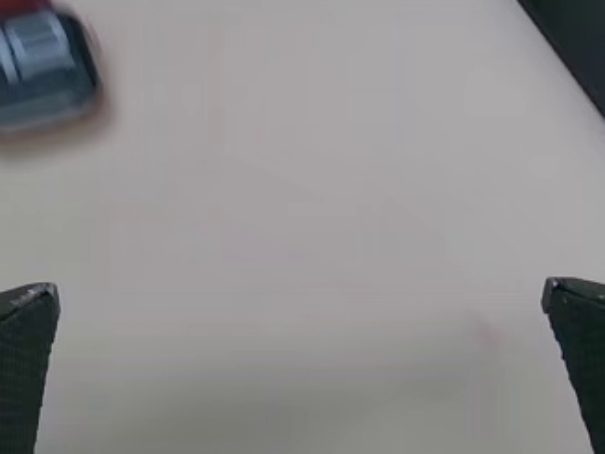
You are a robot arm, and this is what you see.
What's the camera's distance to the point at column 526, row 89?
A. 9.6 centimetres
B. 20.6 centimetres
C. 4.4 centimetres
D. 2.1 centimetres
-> B
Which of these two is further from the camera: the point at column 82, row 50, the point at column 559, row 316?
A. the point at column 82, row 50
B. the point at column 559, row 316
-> A
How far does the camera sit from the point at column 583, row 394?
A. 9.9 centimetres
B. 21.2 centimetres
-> A
